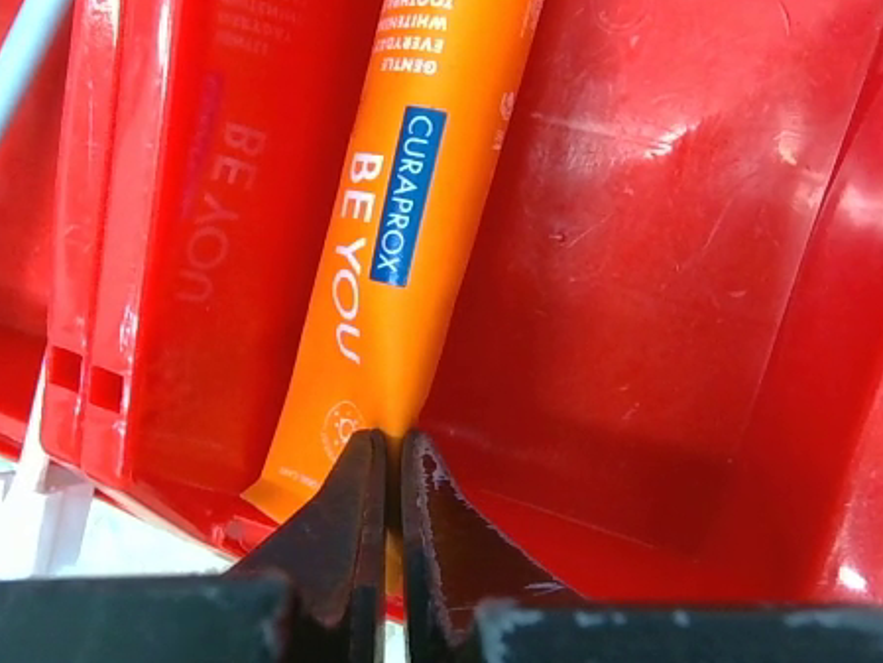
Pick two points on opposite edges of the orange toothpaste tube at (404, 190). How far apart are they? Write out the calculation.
Real span ≈ 2.7 cm
Edge pixels: (343, 173), (481, 212)
Span in pixels = √((481 − 343)² + (212 − 173)²) = 143 px
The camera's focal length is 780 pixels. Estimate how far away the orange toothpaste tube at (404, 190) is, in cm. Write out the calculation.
Depth = focal length × real span / span in pixels = 780 × 2.7 / 143 = 14.7 cm
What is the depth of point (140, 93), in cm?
11.5
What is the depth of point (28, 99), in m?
0.211
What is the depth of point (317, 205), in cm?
15.6
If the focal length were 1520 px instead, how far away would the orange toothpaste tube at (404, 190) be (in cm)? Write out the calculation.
Depth = focal length × real span / span in pixels = 1520 × 2.7 / 143 = 28.7 cm
